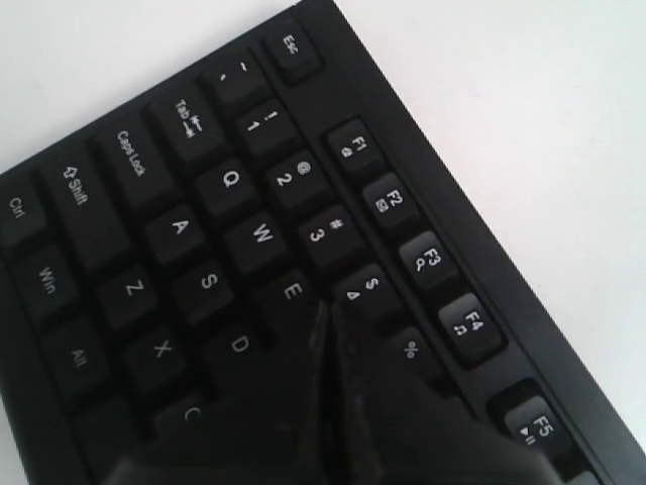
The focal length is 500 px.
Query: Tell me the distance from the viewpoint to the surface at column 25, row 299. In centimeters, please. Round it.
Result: I'd estimate 14 centimeters.
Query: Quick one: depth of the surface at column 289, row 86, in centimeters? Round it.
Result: Maybe 15 centimeters.
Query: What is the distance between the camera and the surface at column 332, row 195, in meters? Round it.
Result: Approximately 0.14 meters.
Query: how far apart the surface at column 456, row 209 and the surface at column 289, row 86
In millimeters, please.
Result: 62 millimeters or so.
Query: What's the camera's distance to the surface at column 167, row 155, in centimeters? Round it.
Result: Its depth is about 15 centimeters.
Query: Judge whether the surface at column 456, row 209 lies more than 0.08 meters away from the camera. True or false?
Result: true
